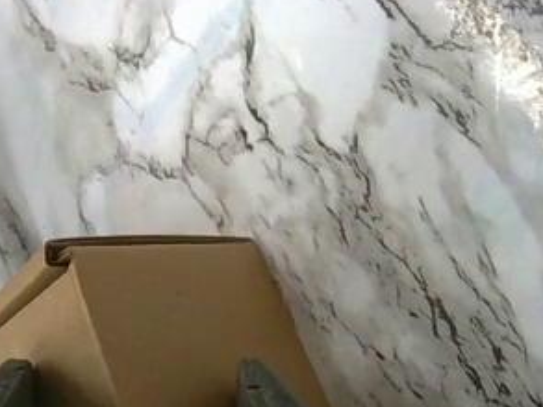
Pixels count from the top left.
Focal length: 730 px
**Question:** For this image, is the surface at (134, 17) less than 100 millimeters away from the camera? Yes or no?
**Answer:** No.

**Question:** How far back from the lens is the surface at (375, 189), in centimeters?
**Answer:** 15.7 centimeters.

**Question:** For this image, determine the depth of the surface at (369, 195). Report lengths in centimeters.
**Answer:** 15.7 centimeters.

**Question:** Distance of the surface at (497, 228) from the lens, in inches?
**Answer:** 5.4 inches.

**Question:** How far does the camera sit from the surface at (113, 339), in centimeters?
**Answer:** 13.0 centimeters.

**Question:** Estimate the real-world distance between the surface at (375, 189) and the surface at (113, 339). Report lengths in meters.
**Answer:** 0.063 meters.

